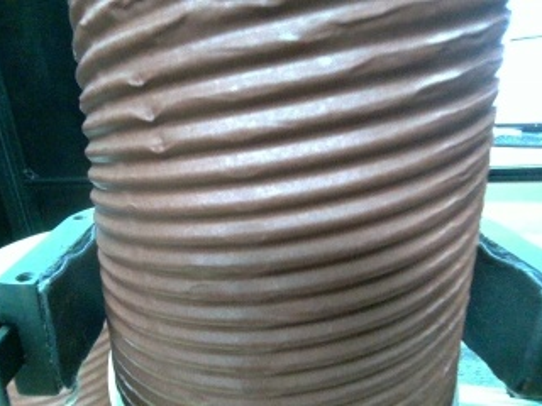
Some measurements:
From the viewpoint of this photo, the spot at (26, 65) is 42.4 in away.
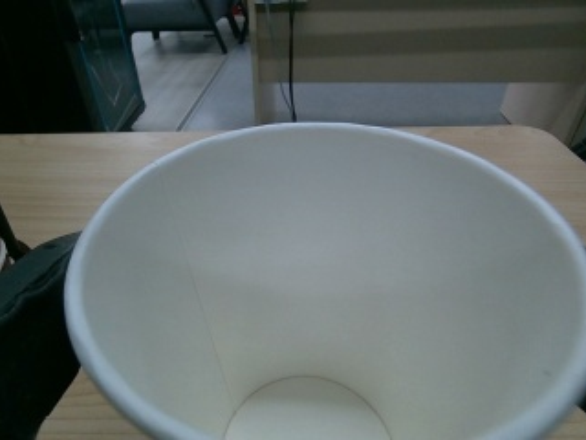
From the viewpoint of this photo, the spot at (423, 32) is 53.7 in away.
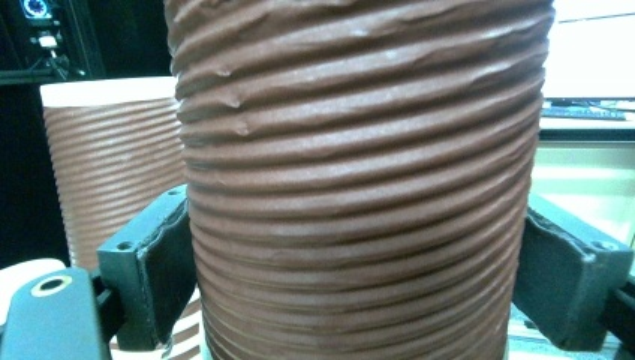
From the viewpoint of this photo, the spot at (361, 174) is 1.9 in away.
